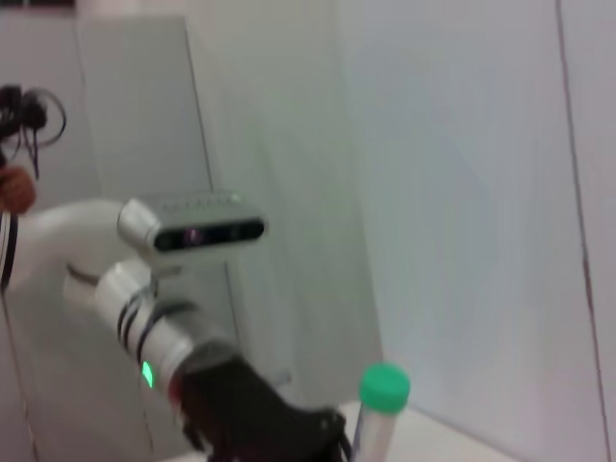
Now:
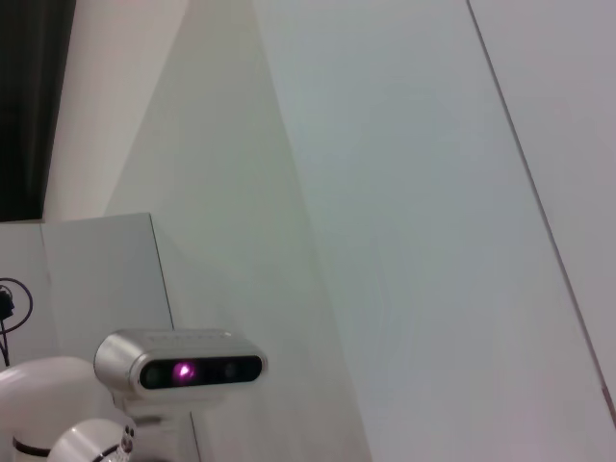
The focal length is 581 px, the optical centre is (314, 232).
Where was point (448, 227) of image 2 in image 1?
[471, 84]
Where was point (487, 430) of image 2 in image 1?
[474, 275]
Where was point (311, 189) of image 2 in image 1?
[343, 21]
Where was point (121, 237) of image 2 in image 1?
[152, 43]
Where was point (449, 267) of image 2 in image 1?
[465, 124]
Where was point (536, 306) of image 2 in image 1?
[538, 173]
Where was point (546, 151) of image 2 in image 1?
[580, 19]
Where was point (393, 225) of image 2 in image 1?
[419, 74]
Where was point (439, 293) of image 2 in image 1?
[452, 147]
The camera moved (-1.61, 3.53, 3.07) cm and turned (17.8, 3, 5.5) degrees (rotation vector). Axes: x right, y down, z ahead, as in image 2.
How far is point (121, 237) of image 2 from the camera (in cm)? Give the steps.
Match in image 1: (152, 43)
Lens distortion: small
With the camera's turn undone = (152, 43) rotated by (-17.8, -3, -5.5) degrees = (118, 245)
Parallax in y = 245 - 237 = 8 px, too small to triangulate
Estimated depth: about 209.7 cm
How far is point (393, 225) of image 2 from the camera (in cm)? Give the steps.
Match in image 1: (419, 74)
Lens distortion: small
With the camera's turn undone = (419, 74) rotated by (-17.8, -3, -5.5) degrees = (378, 251)
Parallax in y = 251 - 225 = 26 px
Pixels from centre = 251 - 232 = 19 px
Depth = (focal length * move down - pixels from centre * move ahead) / parallax = (581 * 3.53 - 19 * 3.07) / 26 = (2050.93 - 58.33) / 26 = 1992.6 / 26 = 76.6 cm
